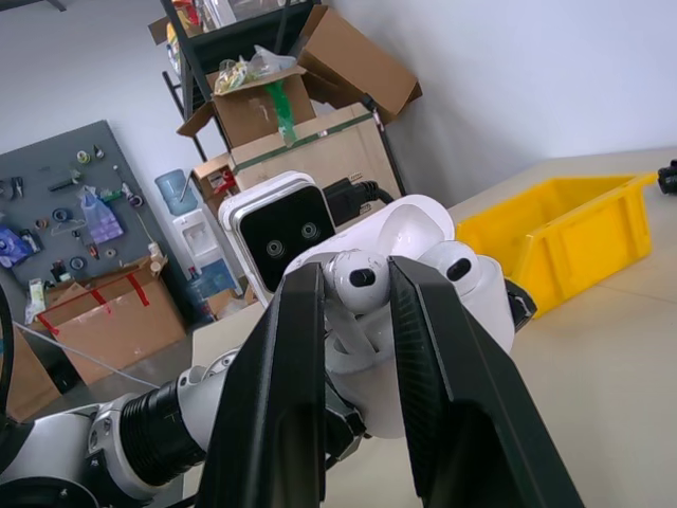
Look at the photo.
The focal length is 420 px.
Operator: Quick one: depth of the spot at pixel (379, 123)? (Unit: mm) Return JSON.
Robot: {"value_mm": 1203}
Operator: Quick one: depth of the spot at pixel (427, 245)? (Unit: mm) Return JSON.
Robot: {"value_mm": 114}
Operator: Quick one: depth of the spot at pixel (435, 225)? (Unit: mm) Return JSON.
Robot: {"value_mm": 115}
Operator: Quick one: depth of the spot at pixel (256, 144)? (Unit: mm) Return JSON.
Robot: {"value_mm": 1067}
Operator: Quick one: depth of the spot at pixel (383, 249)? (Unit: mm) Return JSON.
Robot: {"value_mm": 115}
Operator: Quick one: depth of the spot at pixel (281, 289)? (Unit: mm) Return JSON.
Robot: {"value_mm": 80}
